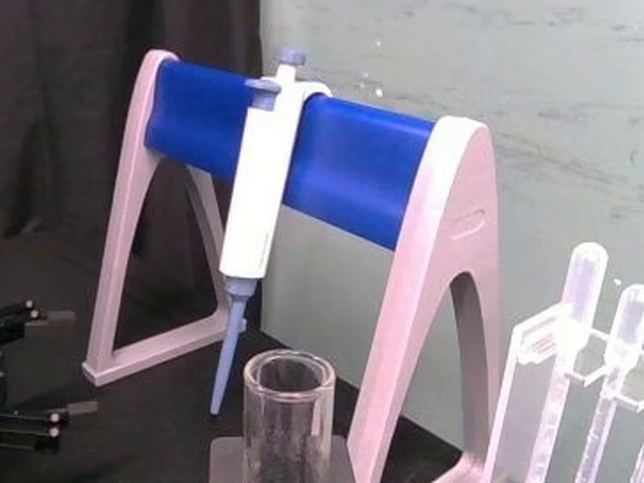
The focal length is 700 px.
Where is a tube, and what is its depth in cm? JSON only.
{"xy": [287, 407], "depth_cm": 13.9}
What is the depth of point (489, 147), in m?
0.346
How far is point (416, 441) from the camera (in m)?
0.530
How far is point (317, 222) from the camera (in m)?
1.011
